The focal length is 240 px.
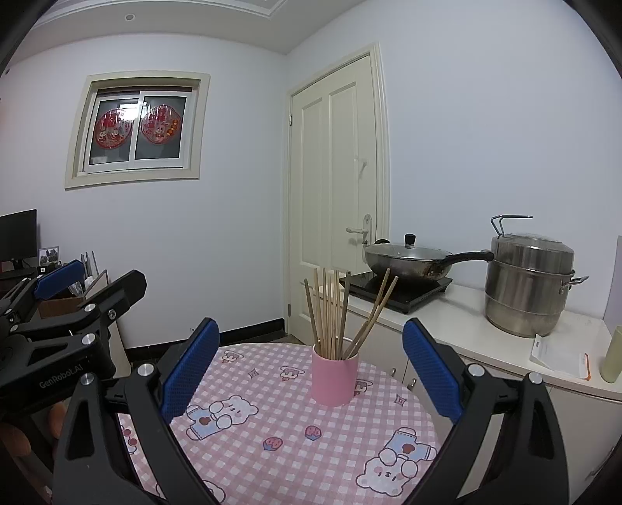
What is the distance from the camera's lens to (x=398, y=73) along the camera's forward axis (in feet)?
2.996

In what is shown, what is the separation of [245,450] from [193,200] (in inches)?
61.96

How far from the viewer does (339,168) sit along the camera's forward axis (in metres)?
1.357

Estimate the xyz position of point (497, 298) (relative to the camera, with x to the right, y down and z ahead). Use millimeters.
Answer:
(479, 116, 470)

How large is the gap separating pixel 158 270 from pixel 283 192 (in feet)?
3.671

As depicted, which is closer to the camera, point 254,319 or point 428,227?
point 428,227

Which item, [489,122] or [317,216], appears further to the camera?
[317,216]

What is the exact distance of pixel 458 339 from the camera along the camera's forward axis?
445mm

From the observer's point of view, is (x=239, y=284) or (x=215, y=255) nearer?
(x=215, y=255)

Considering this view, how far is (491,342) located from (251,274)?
5.465ft

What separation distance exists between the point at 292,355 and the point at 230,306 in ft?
4.467

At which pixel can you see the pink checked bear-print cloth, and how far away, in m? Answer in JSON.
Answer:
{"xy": [296, 435], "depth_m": 0.296}

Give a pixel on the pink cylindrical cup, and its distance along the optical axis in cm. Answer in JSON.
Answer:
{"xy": [334, 379], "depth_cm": 35.2}

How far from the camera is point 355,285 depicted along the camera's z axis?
2.417 ft

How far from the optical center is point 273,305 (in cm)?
198.2

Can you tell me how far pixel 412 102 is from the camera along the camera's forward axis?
2.952ft

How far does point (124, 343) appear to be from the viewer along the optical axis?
1.264m

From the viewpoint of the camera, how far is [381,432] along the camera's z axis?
0.957 feet

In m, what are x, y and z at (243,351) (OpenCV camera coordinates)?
(-0.161, 0.241, 0.540)
